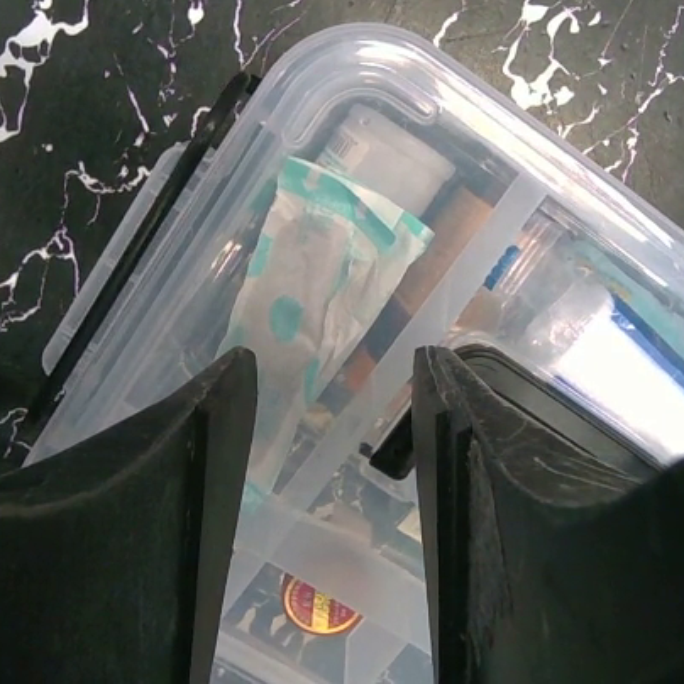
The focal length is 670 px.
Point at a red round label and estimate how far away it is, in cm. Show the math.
Position in the image: (312, 612)
Edges: (283, 594), (348, 630)
Apparent size = √((348 - 283)² + (630 - 594)²) = 74 px
Actual size ≈ 2.1 cm
Depth = focal length · actual size / apparent size = 670 · 2.1 / 74 = 19.0 cm
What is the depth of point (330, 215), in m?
0.15
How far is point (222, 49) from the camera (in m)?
0.26
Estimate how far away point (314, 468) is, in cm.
16.2
